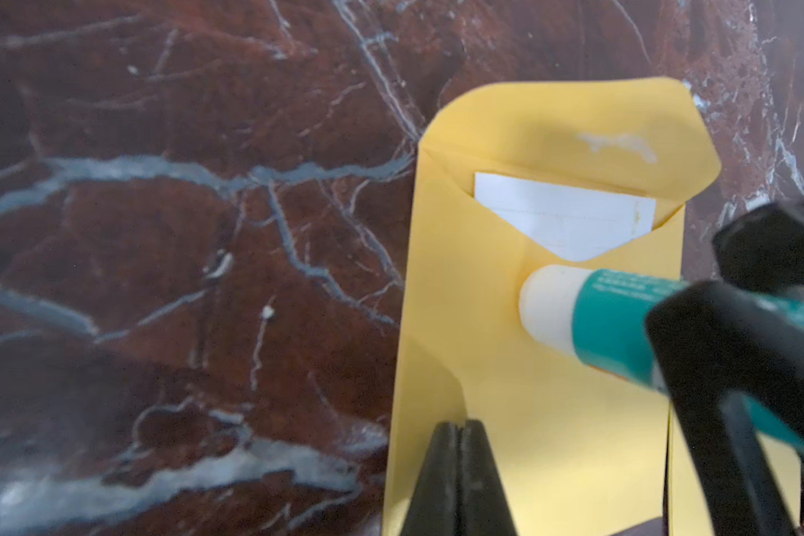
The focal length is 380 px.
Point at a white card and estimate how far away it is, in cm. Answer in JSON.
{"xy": [579, 222], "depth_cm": 11.7}
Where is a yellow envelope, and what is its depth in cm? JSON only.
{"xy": [575, 426], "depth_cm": 11.7}
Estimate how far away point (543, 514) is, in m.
0.11
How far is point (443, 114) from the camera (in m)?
0.10
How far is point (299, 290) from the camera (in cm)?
8.1
